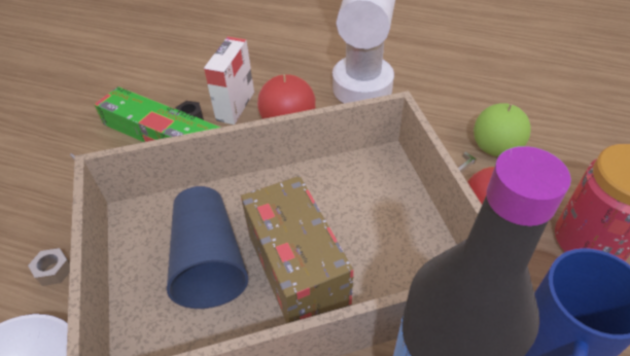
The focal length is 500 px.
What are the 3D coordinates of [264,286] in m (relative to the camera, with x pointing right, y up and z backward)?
(-0.052, -0.111, -0.505)

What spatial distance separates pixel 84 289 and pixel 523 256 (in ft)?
1.221

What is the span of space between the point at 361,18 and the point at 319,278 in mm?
331

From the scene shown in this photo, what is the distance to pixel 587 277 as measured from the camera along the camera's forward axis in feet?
1.386

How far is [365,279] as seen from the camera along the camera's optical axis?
0.507m

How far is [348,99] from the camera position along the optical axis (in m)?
0.685

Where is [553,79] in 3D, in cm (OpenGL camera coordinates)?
(35.5, 14.6, -72.8)

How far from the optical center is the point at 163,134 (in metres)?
0.616

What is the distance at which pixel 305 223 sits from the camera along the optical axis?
46.6 centimetres

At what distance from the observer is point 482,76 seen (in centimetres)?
73.6

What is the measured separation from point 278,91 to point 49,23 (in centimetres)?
48.8

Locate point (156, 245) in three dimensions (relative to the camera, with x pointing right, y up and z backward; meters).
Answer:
(-0.171, -0.073, -0.544)

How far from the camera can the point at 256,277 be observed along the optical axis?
51.3cm

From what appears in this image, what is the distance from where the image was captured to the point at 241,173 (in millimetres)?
609

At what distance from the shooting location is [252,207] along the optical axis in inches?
18.94

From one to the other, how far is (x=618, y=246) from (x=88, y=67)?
744 millimetres
